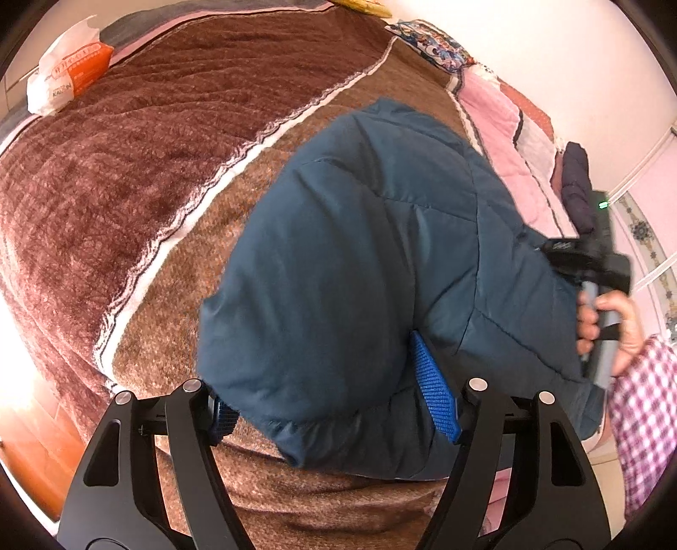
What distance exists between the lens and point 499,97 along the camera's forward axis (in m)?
0.846

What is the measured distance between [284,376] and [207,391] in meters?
0.029

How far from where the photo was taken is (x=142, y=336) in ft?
0.409

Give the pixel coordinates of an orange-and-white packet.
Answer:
[68,72]

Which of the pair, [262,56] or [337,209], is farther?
[262,56]

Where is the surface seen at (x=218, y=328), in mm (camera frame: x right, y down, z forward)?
(-40, 19, 82)

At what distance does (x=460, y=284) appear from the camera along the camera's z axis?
5.55 inches

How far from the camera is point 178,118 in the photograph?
0.198 m

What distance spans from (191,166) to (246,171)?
50mm

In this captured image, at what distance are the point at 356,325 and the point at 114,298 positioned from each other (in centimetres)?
15.4

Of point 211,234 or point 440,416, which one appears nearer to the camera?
point 440,416

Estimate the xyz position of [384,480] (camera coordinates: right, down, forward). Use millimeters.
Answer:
(37, 152, 143)

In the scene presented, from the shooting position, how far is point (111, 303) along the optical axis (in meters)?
0.122

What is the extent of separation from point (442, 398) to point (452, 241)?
99 mm

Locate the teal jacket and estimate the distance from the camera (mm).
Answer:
[360, 254], 111 mm

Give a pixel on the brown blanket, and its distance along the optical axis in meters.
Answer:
(127, 169), 0.158 meters

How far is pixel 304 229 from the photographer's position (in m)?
0.101

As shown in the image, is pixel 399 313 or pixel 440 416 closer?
pixel 440 416

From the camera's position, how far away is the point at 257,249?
9.5 cm

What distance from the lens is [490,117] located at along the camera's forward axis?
86.6 cm
